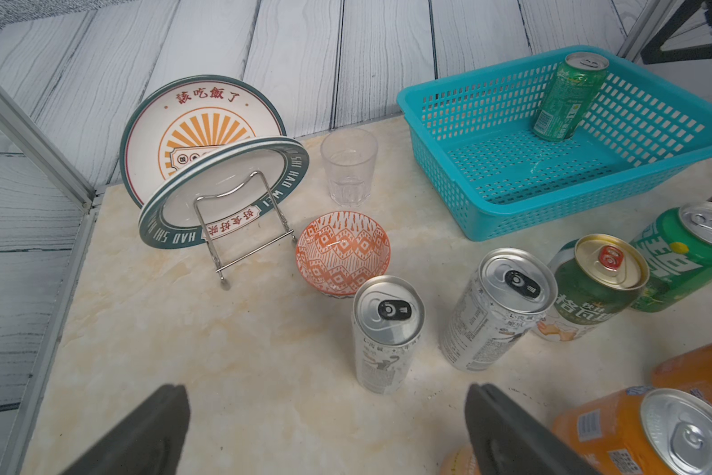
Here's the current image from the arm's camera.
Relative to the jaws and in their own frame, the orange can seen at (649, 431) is twenty-one centimetres right, eleven centimetres down and five centimetres forward.
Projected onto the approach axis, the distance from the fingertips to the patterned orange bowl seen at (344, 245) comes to twenty-nine centimetres.
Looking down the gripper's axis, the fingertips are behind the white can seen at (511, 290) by twelve centimetres.
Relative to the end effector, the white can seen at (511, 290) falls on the right.
